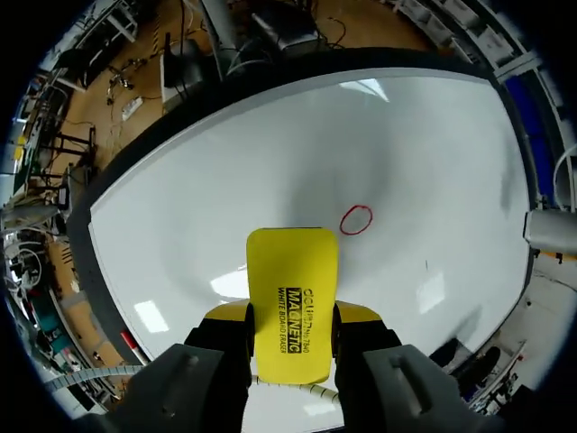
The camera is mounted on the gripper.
Input: what's the gap in depth from the eraser at (292,297) to the red circle at (354,220)
Use cm. Answer in JSON.
Output: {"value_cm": 8.3}
Input: depth of pixel (339,146)
Use cm. Answer in JSON.
Output: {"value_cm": 17.2}
Input: Please determine how far apart pixel (304,377) and the eraser at (292,297) are. Use cm. Answer in JSON.
Output: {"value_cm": 6.1}
Input: What depth does the camera see pixel (392,115) at in cm? Answer in JSON.
Output: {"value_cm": 16.9}
Input: What distance is pixel (382,177) from the camera at in cm? Answer in JSON.
Output: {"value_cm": 17.4}
Input: How far does pixel (196,232) lie from the point of view of this shot in cm? Answer in JSON.
Output: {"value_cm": 17.8}
Input: Can you tell me whether pixel (247,134) or pixel (254,284) is closer to the camera? Answer in JSON.
Output: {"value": "pixel (254,284)"}
Input: Tell me the distance from the viewpoint to pixel (304,377). Use cm. Answer in JSON.
Output: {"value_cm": 9.2}
